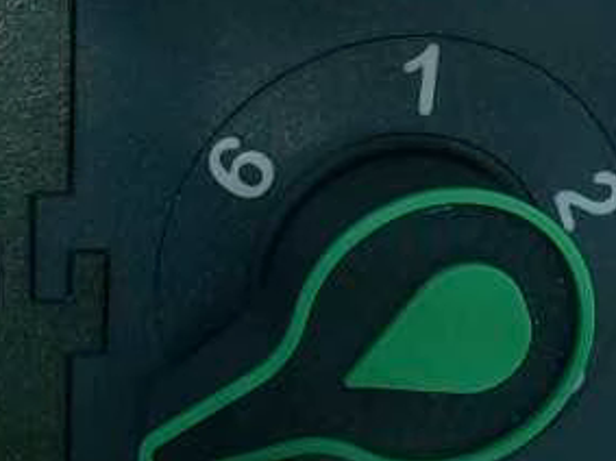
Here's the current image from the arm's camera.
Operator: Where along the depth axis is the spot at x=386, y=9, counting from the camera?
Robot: 0.131m
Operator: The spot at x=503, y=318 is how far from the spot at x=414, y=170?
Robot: 0.023m
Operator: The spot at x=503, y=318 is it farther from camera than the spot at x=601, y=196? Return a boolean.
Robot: false
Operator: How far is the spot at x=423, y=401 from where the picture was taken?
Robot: 0.128m
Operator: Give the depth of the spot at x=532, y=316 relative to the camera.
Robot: 0.126m
